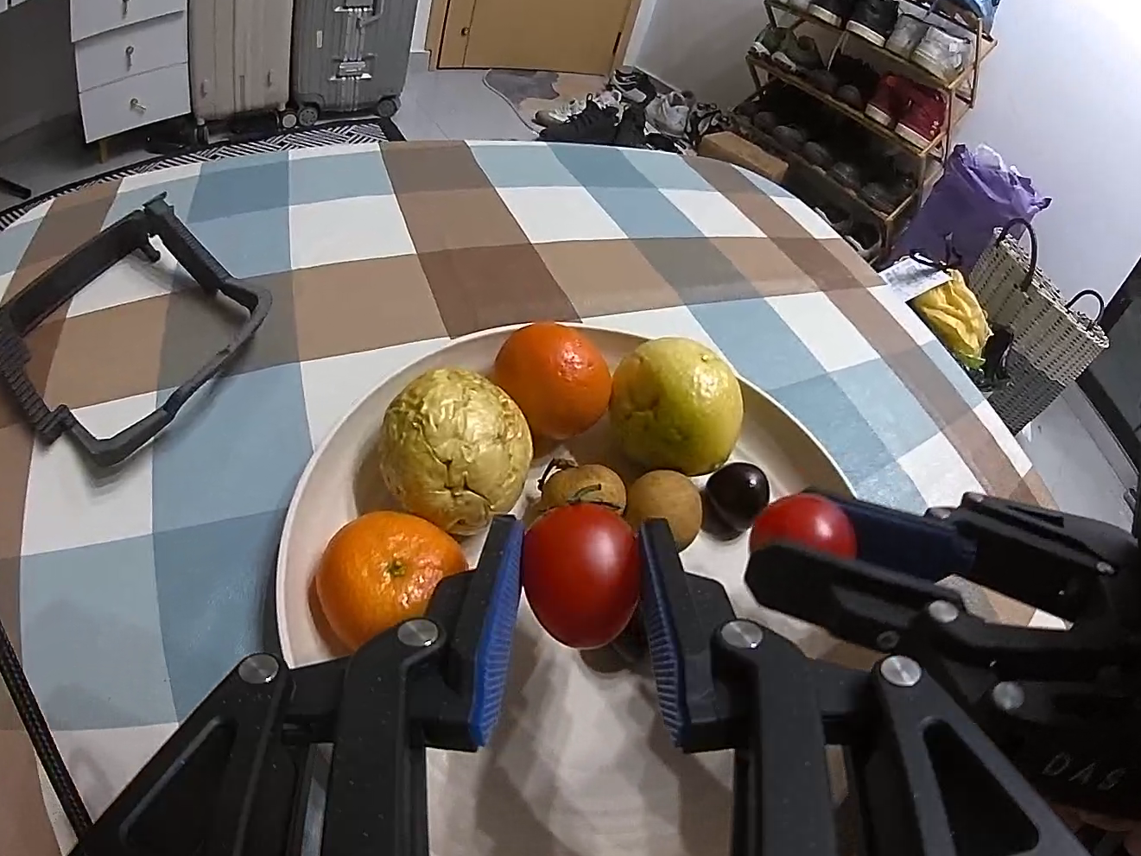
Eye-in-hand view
Is the smooth yellow-green fruit near (678,400) more than 3.4 cm in width?
A: No B: Yes

B: Yes

Toward the cream plate near (582,805): must the shoe rack near (961,91) shift left or right in the frame?
A: left B: right

A: left

which direction does the shoe rack near (961,91) need to be dragged to reach the smooth yellow-green fruit near (678,400), right or left?
A: left B: right

A: left

Which way across the photo must the red tomato near (577,552) be dragged so that it reaches the shoe rack near (961,91)? Pick right or left.
A: right B: left

A: right

For reaching the red tomato near (577,552), does the cream plate near (582,805) go up or down in the picture?
A: down B: up

B: up

Which way, closer to the camera or farther from it, must the smooth yellow-green fruit near (678,400) be carried to arrive at the shoe rack near (961,91)?
A: closer B: farther

B: farther

The cream plate near (582,805) stays where it is. Does the shoe rack near (961,91) need to move up or down in the image to get there?
A: up B: down

B: down

